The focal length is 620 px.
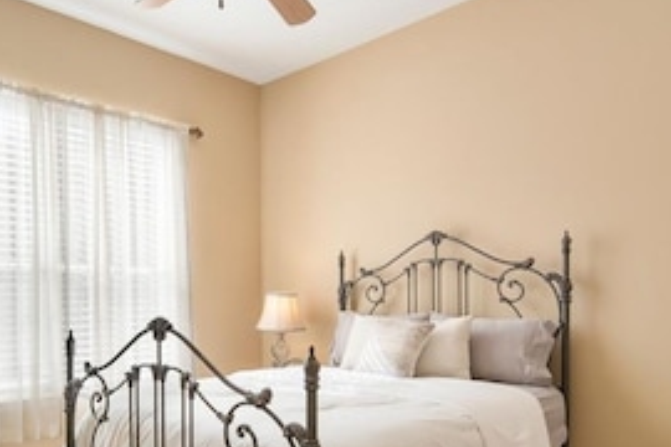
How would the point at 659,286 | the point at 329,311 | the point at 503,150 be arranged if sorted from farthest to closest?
the point at 329,311 → the point at 503,150 → the point at 659,286

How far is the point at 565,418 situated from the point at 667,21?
6.63 feet

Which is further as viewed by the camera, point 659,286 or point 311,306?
point 311,306

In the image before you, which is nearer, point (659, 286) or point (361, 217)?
point (659, 286)

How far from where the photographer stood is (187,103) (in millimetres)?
4627

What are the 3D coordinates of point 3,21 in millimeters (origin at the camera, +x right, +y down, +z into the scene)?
(-1940, -1149, 3584)

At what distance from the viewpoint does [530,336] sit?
11.0 feet

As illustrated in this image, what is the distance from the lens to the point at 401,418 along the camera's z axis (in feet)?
7.31

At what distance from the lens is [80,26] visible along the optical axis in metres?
3.98

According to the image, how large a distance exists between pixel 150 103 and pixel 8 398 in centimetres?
220

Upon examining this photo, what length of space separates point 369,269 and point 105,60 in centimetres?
225

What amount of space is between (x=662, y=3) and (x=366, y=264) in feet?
7.07

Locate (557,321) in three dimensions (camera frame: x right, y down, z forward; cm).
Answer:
(119, 57, 351)

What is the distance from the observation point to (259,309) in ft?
16.4

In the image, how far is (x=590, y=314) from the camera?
343 cm

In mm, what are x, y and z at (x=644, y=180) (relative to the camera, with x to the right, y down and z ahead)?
(1496, -175, 3341)

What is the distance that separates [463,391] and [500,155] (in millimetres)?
1556

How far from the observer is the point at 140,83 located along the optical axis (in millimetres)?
4293

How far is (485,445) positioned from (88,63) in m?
3.28

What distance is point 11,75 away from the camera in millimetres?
3562

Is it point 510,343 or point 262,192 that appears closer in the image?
point 510,343

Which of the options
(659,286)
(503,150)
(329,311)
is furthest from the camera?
(329,311)

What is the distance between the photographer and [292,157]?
498cm
